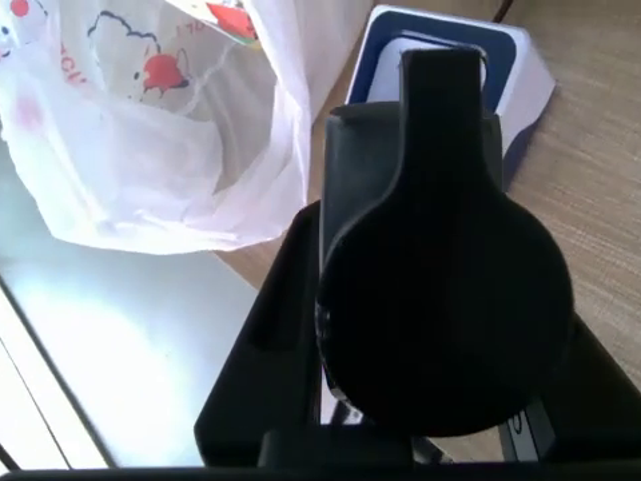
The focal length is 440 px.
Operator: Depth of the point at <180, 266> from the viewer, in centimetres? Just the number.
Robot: 164.3
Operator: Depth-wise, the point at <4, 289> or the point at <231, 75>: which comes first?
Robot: point at <231, 75>
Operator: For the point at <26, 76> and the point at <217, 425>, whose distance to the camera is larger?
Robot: point at <26, 76>
